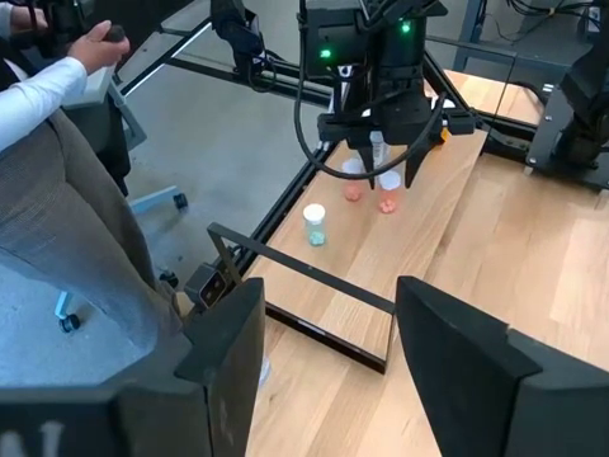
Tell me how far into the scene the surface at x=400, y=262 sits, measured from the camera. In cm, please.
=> 52.2cm
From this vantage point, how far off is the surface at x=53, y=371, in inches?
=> 55.2in
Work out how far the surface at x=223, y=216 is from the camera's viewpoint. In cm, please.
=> 176.3cm
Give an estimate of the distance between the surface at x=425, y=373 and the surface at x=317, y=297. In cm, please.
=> 41.9cm
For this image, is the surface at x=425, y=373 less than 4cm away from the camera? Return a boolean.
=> False
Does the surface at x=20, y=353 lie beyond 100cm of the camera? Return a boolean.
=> True
